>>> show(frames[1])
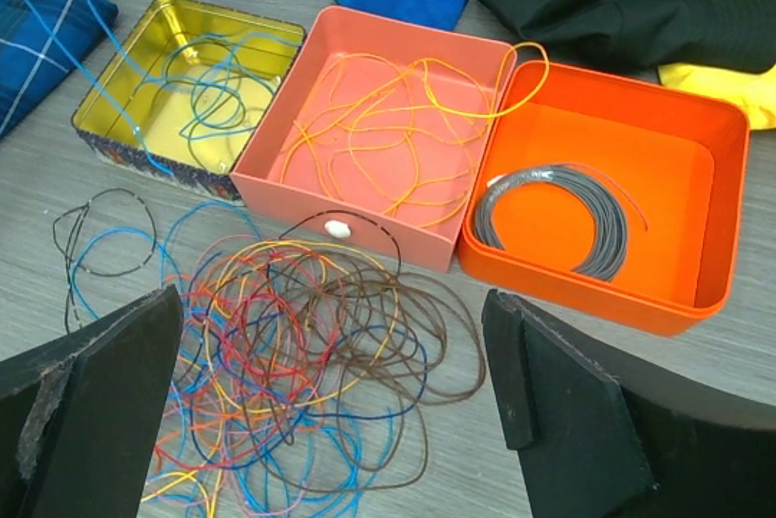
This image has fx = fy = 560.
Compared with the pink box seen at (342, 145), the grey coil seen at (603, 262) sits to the right in the photo.
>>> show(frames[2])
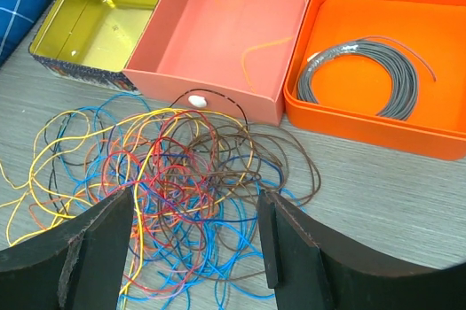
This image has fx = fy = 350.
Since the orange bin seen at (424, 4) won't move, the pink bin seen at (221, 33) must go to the right in the image to meet it.
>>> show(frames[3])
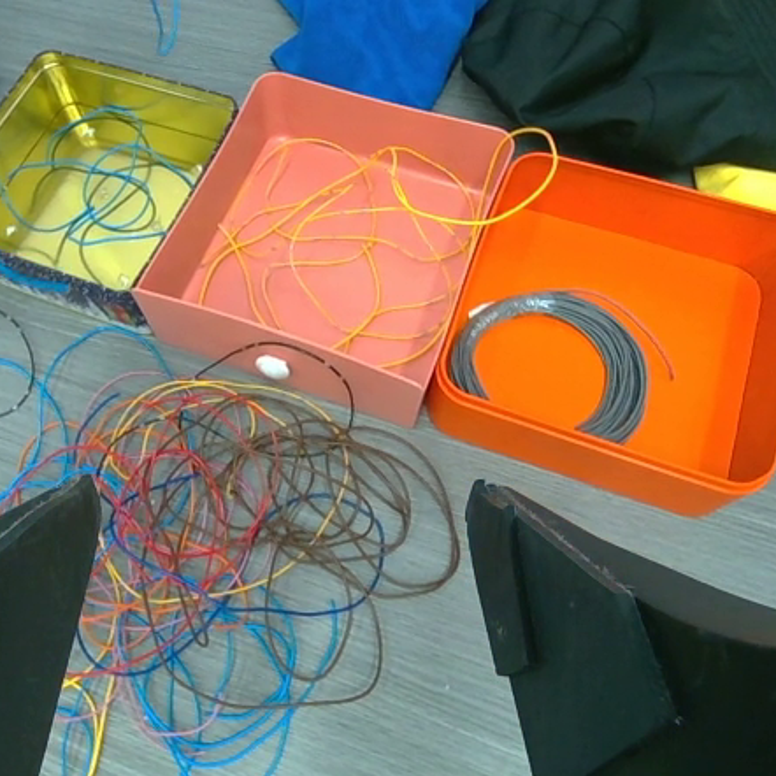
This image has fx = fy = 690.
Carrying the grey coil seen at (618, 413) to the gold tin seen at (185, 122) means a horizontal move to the left in the frame.
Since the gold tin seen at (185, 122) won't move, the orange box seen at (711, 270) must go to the left in the image to meet it.
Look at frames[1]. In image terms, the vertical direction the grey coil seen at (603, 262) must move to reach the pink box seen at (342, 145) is up.
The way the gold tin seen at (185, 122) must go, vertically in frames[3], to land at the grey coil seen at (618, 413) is down.
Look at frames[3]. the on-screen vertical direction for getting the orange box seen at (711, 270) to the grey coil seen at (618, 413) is down
